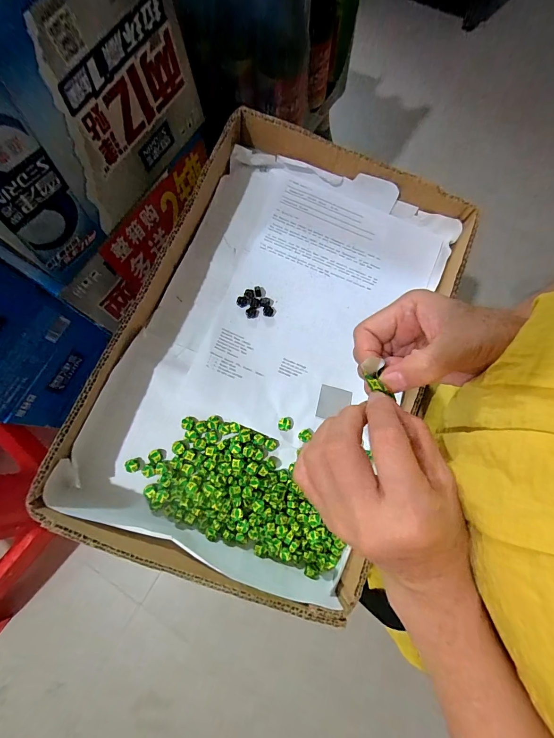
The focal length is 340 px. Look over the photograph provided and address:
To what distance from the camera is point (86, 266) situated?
387mm

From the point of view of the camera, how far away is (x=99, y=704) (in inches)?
24.43

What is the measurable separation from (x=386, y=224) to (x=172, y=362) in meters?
0.297

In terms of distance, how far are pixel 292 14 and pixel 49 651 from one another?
1.120 metres

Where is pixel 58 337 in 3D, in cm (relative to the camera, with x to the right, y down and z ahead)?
(-34.7, -5.0, 53.4)

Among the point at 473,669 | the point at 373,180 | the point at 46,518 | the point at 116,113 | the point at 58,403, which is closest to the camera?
the point at 473,669

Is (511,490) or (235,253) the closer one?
(511,490)

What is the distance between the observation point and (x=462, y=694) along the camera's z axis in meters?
0.191

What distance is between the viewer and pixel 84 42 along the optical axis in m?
0.269

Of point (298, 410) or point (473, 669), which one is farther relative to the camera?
point (298, 410)

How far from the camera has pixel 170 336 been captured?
0.355 metres

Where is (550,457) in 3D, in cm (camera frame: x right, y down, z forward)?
(12.3, 4.0, 15.1)

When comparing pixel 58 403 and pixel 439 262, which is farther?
pixel 58 403

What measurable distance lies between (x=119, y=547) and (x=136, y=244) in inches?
13.76

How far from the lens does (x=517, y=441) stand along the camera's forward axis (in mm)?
166

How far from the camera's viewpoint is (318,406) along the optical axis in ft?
1.182

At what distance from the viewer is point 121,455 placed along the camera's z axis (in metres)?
0.329

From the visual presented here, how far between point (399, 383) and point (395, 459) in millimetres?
58

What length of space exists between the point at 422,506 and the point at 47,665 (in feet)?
2.800

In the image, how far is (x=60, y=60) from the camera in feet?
0.856

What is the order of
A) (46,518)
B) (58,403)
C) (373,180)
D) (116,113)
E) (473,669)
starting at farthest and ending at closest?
(58,403) → (373,180) → (116,113) → (46,518) → (473,669)

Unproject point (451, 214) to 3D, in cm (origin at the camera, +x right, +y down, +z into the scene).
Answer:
(19.7, -17.4, 37.8)

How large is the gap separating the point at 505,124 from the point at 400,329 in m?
1.185
